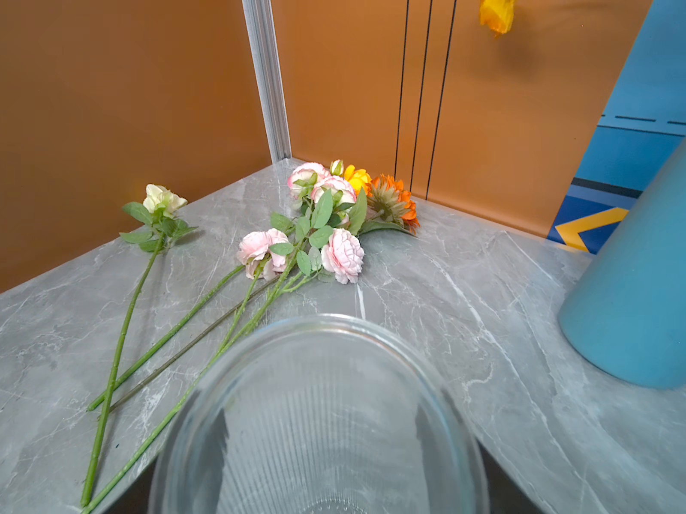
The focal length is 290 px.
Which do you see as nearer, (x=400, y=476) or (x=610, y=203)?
(x=400, y=476)

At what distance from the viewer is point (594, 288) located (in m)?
0.28

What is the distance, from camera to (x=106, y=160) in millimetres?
488

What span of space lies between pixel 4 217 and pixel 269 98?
530 mm

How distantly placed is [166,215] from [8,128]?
231mm

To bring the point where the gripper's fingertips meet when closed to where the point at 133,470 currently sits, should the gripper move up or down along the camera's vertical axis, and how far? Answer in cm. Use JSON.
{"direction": "down", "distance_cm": 11.9}

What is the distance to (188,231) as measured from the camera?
18.73 inches

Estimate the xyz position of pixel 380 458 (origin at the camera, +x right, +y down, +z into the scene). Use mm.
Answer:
(9, 50, 78)

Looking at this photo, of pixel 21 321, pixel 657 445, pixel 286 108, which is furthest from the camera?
pixel 286 108

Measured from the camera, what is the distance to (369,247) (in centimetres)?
44.2

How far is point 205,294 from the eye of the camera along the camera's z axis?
38.0cm

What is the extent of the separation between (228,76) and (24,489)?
2.168 feet

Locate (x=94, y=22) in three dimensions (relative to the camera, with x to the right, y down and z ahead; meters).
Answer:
(-0.384, -0.339, 0.412)

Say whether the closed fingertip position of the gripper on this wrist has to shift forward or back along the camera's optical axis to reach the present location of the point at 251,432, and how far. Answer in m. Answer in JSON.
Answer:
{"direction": "back", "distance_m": 0.021}

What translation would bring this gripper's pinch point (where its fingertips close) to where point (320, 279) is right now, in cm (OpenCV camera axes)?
(-2.6, -1.9, 29.7)

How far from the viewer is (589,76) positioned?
0.35 meters

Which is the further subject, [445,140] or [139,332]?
[445,140]

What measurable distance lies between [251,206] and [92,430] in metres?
0.38

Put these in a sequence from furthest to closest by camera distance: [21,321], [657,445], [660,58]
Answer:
[21,321] → [660,58] → [657,445]

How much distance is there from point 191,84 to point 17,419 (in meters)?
0.55

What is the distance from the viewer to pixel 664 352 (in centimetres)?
24.8

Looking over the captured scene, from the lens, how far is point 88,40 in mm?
415

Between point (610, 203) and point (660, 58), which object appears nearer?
point (660, 58)

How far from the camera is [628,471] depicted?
233 millimetres

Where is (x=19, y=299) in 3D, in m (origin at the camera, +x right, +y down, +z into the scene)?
(-0.459, 0.056, 0.384)

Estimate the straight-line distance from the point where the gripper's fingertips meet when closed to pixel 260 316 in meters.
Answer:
0.26

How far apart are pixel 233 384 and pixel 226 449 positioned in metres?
0.01
